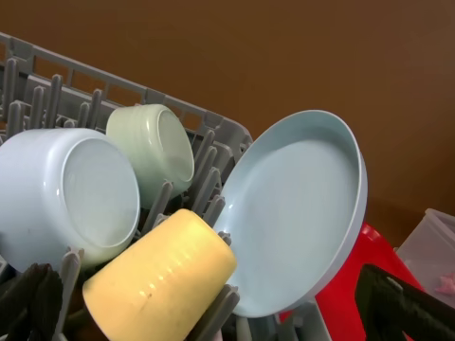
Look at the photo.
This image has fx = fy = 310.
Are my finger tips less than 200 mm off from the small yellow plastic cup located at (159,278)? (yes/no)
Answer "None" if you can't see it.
Yes.
